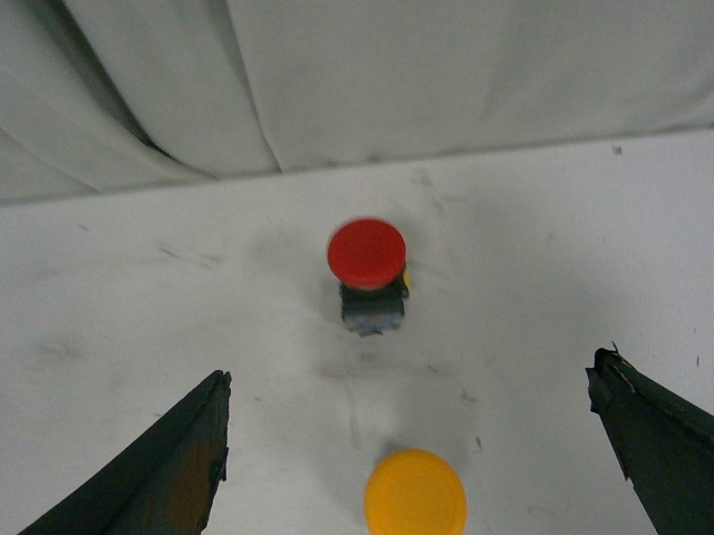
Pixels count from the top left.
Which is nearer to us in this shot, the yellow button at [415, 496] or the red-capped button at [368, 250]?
I'd say the yellow button.
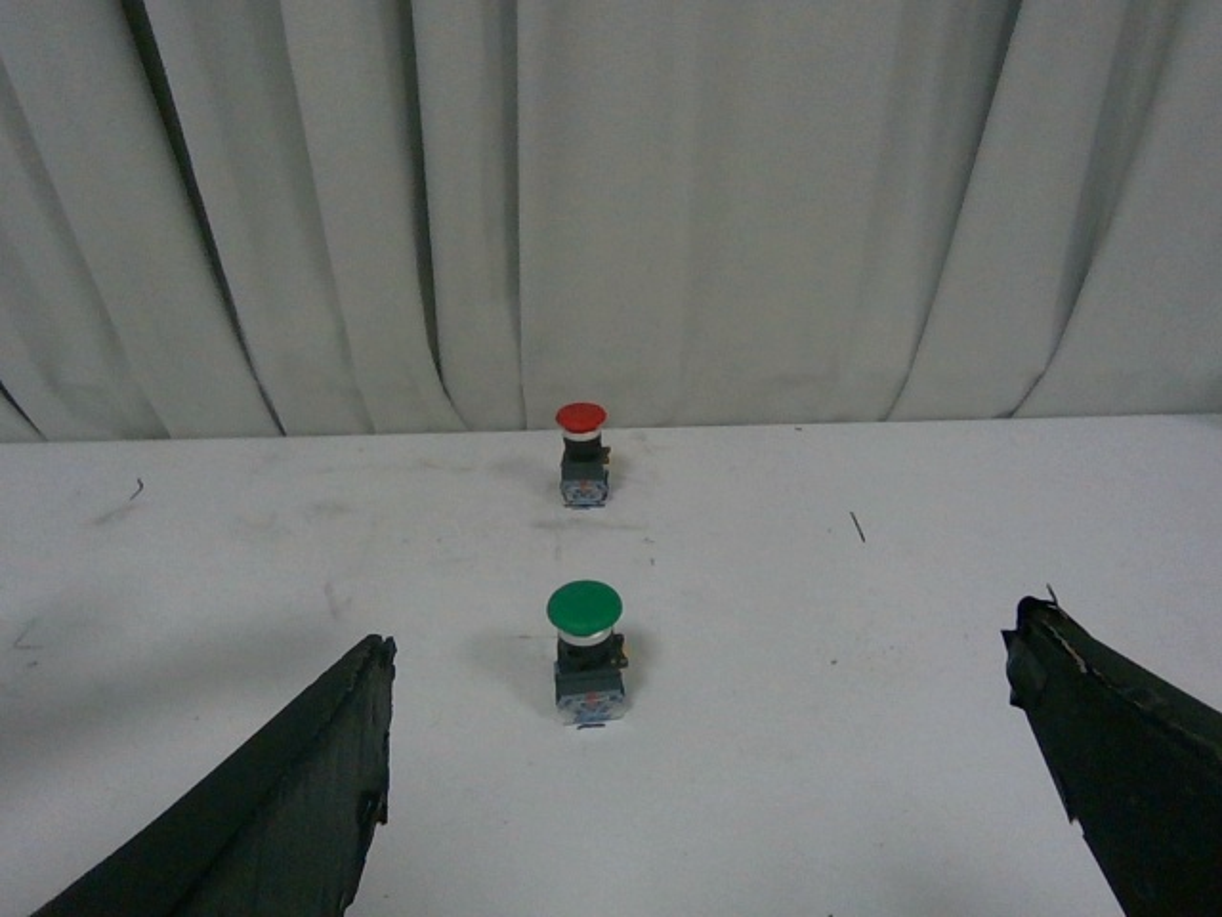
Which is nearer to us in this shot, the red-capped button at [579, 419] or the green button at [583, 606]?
I'd say the green button.
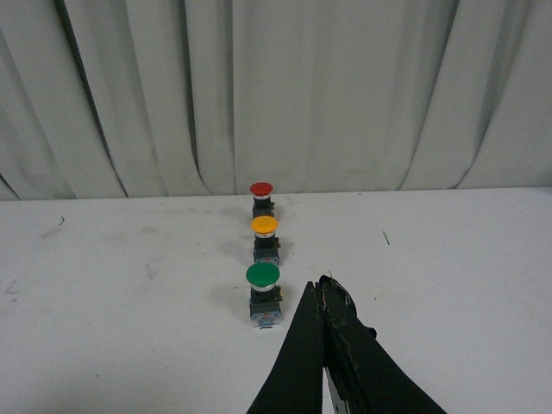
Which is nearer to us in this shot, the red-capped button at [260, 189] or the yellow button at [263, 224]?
I'd say the yellow button.
